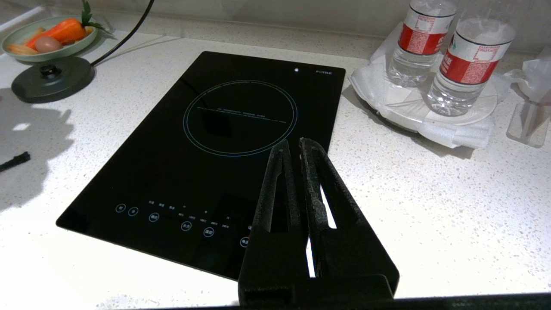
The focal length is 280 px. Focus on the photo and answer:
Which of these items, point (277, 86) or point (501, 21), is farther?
point (277, 86)

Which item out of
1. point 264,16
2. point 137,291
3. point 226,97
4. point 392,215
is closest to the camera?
point 137,291

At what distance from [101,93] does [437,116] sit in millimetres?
583

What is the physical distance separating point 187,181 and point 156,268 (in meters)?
0.11

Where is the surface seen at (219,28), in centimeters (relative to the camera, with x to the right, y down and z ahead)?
(-12.8, -28.7, 61.7)

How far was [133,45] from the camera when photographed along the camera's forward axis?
63.3 centimetres

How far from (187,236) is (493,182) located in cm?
40.7

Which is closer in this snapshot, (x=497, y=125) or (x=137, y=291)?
(x=137, y=291)

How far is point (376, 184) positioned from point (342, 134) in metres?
0.10

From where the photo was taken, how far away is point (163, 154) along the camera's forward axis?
1.352 ft

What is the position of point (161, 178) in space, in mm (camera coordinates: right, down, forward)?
(-159, 29, 384)

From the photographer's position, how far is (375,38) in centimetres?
54.3

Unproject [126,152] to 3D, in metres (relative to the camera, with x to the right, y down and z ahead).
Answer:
(-0.226, -0.006, 0.417)

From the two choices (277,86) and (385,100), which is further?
(277,86)

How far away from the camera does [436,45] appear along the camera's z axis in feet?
1.32

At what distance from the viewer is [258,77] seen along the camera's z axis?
0.53 meters

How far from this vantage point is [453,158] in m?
0.40

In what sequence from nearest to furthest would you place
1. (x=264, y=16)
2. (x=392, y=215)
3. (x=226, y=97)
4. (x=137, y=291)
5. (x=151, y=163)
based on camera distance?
(x=137, y=291), (x=392, y=215), (x=151, y=163), (x=226, y=97), (x=264, y=16)

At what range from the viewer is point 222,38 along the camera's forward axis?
0.62 m

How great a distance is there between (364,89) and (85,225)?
1.419 ft

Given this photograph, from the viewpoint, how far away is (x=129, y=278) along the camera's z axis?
0.992ft

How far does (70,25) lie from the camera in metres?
0.61

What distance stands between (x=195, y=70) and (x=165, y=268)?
0.39 metres
